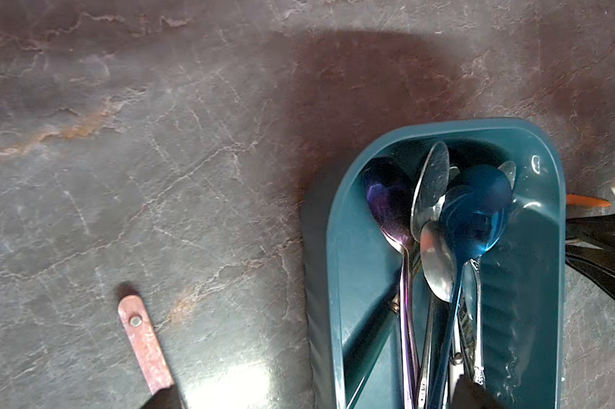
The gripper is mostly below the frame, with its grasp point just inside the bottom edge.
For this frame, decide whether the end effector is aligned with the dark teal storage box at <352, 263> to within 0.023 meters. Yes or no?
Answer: No.
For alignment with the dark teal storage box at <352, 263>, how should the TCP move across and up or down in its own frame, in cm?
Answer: Right by 2.2 centimeters, then down by 5.3 centimeters.
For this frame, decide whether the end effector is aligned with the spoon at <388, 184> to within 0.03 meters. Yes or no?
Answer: No.
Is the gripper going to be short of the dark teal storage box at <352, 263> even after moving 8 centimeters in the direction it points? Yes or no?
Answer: Yes.
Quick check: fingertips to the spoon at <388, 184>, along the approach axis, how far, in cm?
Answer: 14.8 centimeters.
